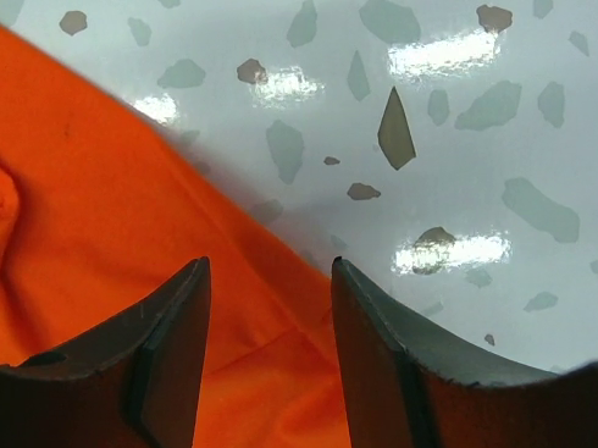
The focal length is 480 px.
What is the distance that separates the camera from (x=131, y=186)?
0.176 meters

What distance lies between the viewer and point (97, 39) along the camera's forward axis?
0.162m

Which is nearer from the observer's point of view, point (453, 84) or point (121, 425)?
point (121, 425)

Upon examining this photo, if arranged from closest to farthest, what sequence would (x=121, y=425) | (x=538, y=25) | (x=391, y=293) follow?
(x=121, y=425) → (x=538, y=25) → (x=391, y=293)

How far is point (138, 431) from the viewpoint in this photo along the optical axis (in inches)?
2.85

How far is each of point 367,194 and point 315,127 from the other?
0.030 metres

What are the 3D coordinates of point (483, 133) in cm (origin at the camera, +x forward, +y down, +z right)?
(16.2, -3.0, 6.1)

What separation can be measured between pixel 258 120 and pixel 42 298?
114 millimetres

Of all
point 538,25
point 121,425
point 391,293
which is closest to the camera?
point 121,425

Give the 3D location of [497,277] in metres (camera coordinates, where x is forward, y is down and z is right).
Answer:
(0.177, 0.019, 0.071)

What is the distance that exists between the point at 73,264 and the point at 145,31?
0.305ft

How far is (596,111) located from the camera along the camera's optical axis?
15.8 centimetres

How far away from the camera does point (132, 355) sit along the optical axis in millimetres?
75

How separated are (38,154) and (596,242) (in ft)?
0.666

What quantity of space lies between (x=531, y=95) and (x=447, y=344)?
10.8 cm

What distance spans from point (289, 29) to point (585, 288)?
138 millimetres

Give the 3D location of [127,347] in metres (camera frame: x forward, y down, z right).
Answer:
(0.079, 0.021, -0.029)

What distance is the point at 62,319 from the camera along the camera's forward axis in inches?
7.55

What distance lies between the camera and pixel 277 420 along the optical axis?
7.74 inches

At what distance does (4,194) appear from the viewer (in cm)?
17.6

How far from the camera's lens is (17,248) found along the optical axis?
0.609 ft

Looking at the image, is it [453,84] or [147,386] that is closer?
[147,386]
